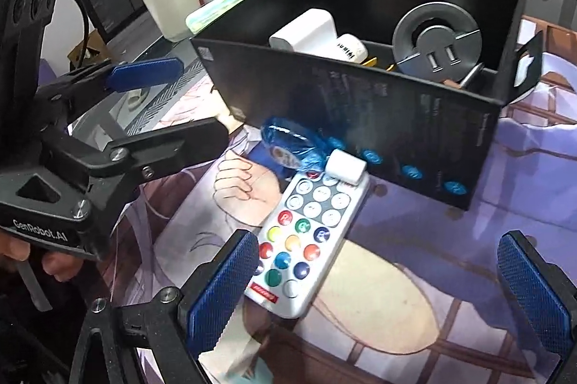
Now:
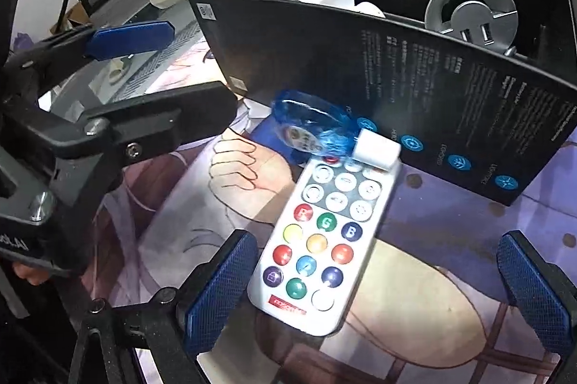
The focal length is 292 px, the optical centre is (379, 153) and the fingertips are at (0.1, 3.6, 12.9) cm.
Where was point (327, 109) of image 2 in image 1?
[303, 133]
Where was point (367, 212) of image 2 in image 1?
[336, 219]
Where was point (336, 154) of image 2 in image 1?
[316, 170]
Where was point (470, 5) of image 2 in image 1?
[433, 30]
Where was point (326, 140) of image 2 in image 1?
[304, 158]
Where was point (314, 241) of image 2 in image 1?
[291, 240]
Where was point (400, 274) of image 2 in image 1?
[363, 270]
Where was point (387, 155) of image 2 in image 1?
[353, 172]
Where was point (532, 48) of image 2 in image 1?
[501, 62]
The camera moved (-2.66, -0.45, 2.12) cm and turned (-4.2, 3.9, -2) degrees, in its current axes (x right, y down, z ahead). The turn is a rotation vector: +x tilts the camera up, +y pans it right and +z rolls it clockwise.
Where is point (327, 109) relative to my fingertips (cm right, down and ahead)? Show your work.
Same point in image 1: (303, 133)
Lens distortion: small
Corrected for the turn = (303, 133) rotated by (4.2, -3.9, 2) degrees = (282, 108)
Shift in x = 282 − 327 = -45 px
Pixels from centre = 282 − 379 = -97 px
Depth = (focal length × move right − pixels from centre × move ahead) / shift = (292 × (-2.66) − (-97) × 2.12) / (-45) = (-776.72 − (-205.64)) / (-45) = -571.08 / (-45) = 12.7 cm
Right of the camera = (x − centre x) × depth / focal length = (327 − 379) × 12.7 / 292 = -2.3 cm
Down from the camera = (y − centre y) × depth / focal length = (109 − 153) × 12.7 / 292 = -1.9 cm
From the fingertips = (right, down, depth) − fingertips = (-2.3, -1.9, 12.7) − (0.1, 3.6, 12.9) = (-2.4, -5.5, -0.2) cm
Would closing now pinch that exact spot? no
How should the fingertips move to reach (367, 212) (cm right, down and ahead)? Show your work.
Same point in image 1: (336, 219)
Lens distortion: small
Corrected for the turn = (336, 219) rotated by (4.2, -3.9, 2) degrees = (314, 196)
Shift in x = 314 − 367 = -53 px
Pixels from centre = 314 − 379 = -65 px
Depth = (focal length × move right − pixels from centre × move ahead) / shift = (292 × (-2.66) − (-65) × 2.12) / (-53) = (-776.72 − (-137.8)) / (-53) = -638.92 / (-53) = 12.1 cm
Right of the camera = (x − centre x) × depth / focal length = (367 − 379) × 12.1 / 292 = -0.5 cm
Down from the camera = (y − centre y) × depth / focal length = (212 − 153) × 12.1 / 292 = 2.4 cm
From the fingertips = (right, down, depth) − fingertips = (-0.5, 2.4, 12.1) − (0.1, 3.6, 12.9) = (-0.6, -1.2, -0.8) cm
Would closing now pinch that exact spot? maybe
